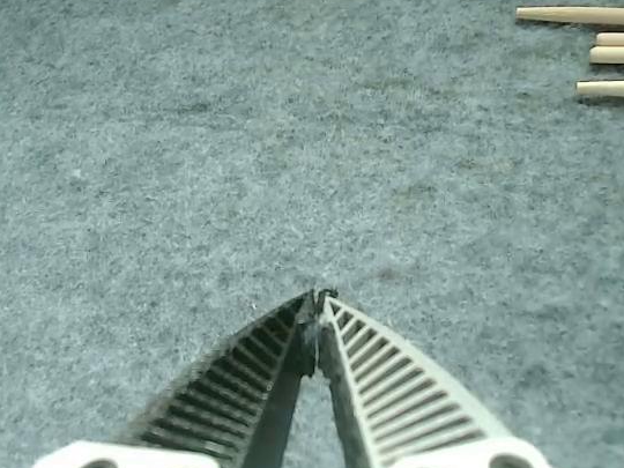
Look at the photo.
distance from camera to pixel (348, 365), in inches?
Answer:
About 4.0 in.
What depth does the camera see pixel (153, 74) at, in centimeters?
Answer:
Maybe 22.9 cm.
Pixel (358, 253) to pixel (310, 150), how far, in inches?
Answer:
Somewhere around 1.8 in.
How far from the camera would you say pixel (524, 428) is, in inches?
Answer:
5.7 in or so.
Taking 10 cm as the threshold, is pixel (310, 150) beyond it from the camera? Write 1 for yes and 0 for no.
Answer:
1
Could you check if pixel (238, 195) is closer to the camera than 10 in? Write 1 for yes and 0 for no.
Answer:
1
